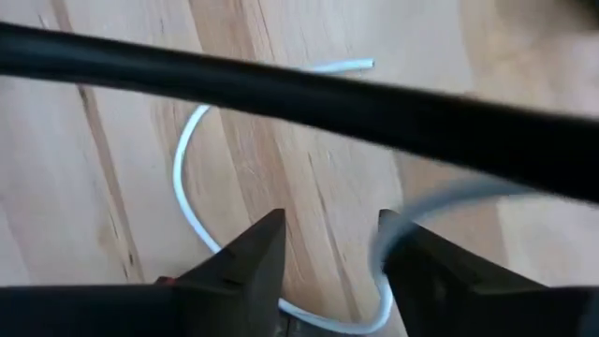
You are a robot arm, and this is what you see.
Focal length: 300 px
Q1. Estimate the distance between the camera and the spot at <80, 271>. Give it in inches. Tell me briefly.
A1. The depth is 8.1 in.

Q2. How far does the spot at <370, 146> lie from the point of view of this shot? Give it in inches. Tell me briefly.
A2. About 6.3 in.

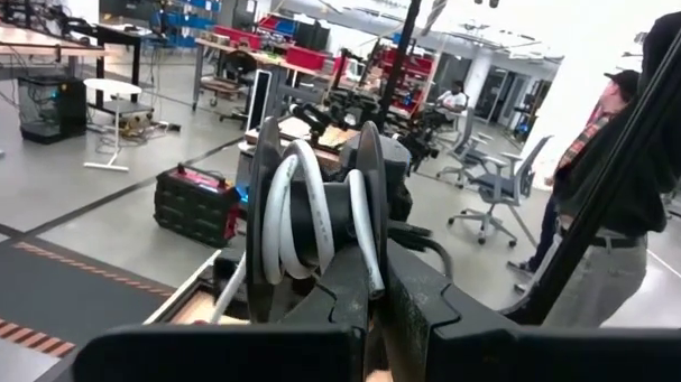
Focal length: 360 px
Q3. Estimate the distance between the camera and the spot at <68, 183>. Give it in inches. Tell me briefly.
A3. The depth is 113.2 in.

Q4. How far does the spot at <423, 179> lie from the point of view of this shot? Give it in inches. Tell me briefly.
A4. About 202.8 in.

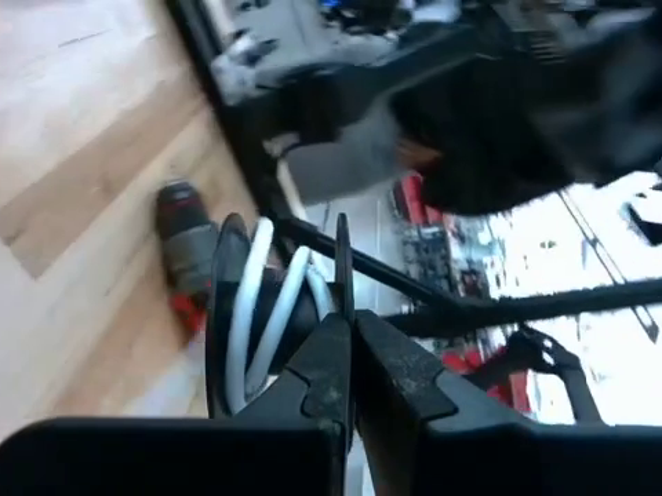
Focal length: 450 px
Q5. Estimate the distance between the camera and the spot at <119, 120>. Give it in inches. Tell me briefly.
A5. The depth is 13.9 in.

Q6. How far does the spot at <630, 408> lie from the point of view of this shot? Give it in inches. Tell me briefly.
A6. About 143.5 in.

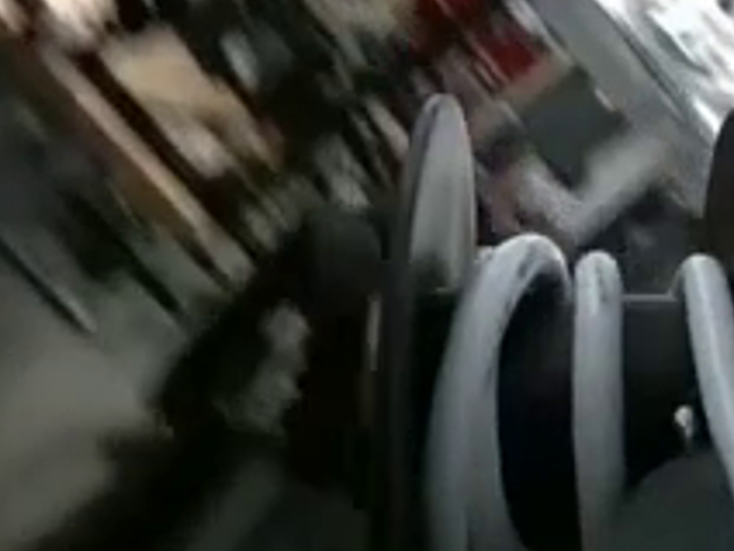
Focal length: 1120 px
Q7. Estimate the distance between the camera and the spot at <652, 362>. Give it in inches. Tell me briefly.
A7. The depth is 4.2 in.

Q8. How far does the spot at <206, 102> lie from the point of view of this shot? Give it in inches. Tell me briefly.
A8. About 100.1 in.

